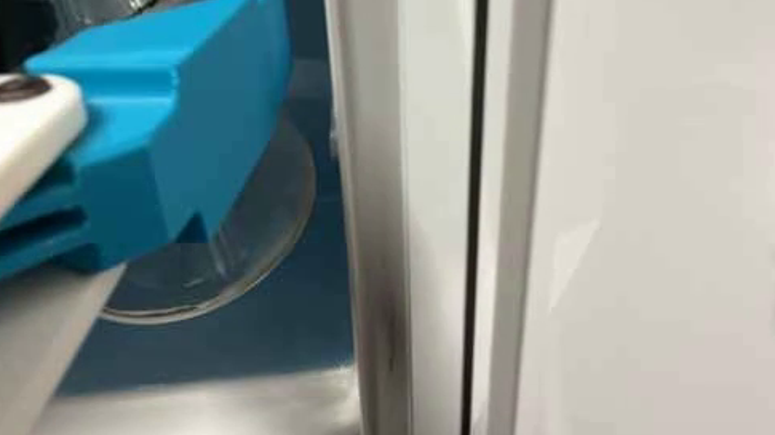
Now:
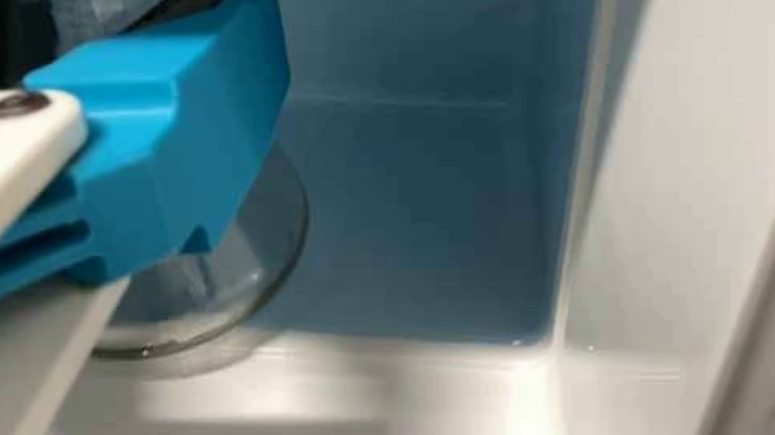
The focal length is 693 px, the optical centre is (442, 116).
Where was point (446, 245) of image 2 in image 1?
[296, 329]
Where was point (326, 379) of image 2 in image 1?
[216, 431]
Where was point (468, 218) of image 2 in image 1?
[312, 307]
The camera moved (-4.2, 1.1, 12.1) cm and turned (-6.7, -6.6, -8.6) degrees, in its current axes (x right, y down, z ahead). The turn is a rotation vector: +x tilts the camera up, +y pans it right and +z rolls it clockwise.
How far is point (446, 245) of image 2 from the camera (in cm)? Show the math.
Match in image 1: (296, 329)
Lens distortion: small
Corrected for the turn = (296, 329) rotated by (6.7, 6.6, 8.6) degrees = (358, 223)
Parallax in x = 358 - 446 = -88 px
Pixels from centre = 358 - 442 = -84 px
Depth = (focal length × move right - pixels from centre × move ahead) / parallax = (693 × (-4.2) - (-84) × 12.1) / (-88) = (-2910.6 - (-1016.4)) / (-88) = -1894.2 / (-88) = 21.5 cm
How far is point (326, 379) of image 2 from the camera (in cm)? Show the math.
Match in image 1: (216, 431)
Lens distortion: small
Corrected for the turn = (216, 431) rotated by (6.7, 6.6, 8.6) degrees = (274, 301)
Parallax in y = 301 - 379 = -78 px
Pixels from centre = 301 - 116 = 185 px
Depth = (focal length × move down - pixels from centre × move ahead) / parallax = (693 × 1.1 - 185 × 12.1) / (-78) = (762.3 - 2238.5) / (-78) = -1476.2 / (-78) = 18.9 cm
